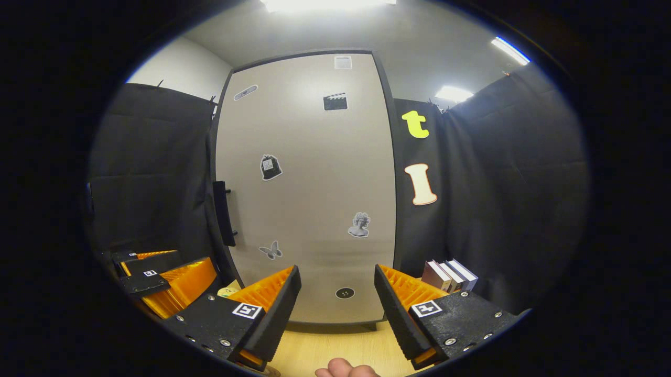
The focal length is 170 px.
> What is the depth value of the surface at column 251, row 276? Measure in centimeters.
30.6
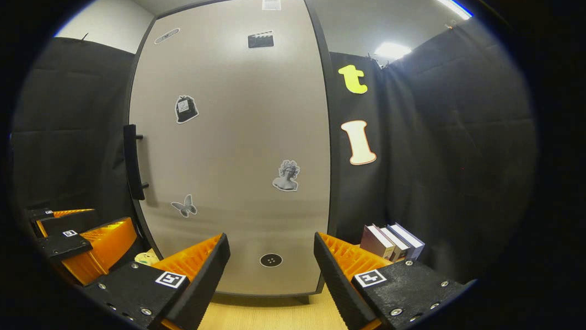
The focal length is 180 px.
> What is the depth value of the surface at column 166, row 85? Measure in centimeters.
23.4
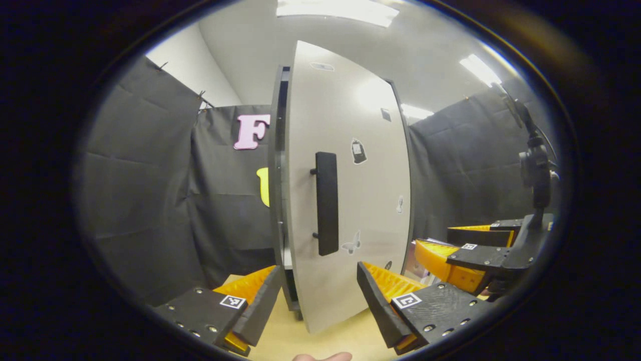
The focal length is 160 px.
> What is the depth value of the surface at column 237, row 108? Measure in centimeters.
103.9
